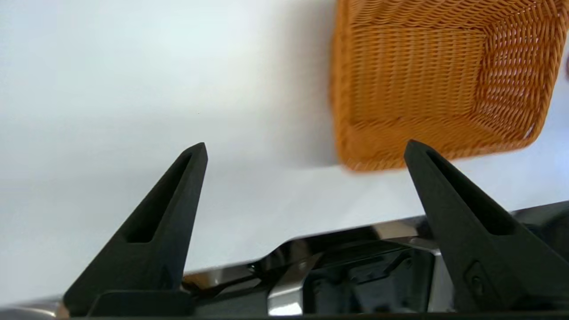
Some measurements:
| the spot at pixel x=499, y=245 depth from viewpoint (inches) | 2.9 |
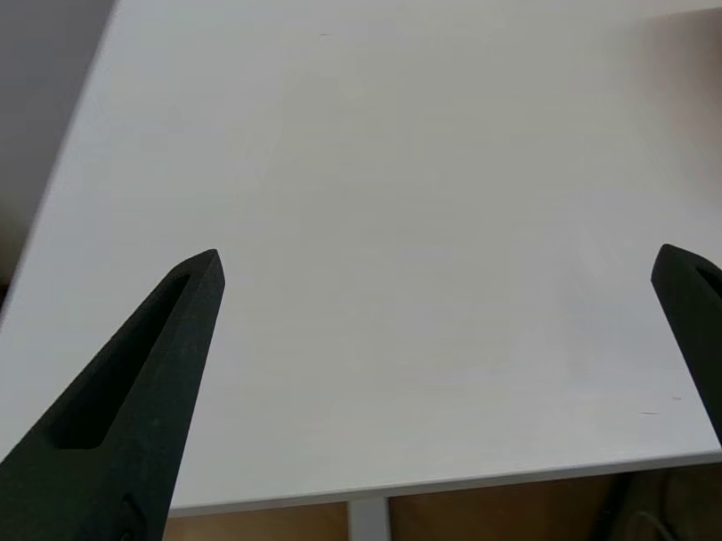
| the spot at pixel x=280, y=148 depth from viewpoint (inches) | 16.2 |
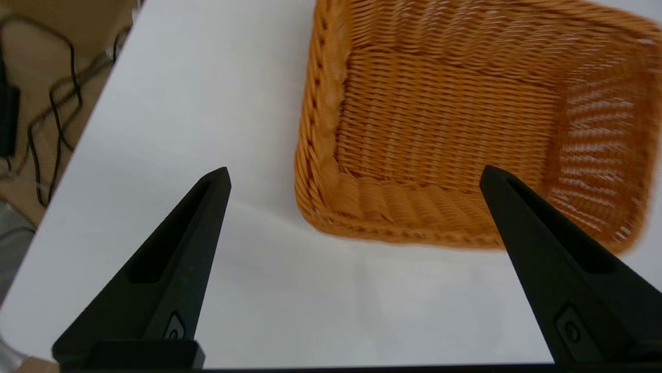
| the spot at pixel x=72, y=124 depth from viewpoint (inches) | 36.8 |
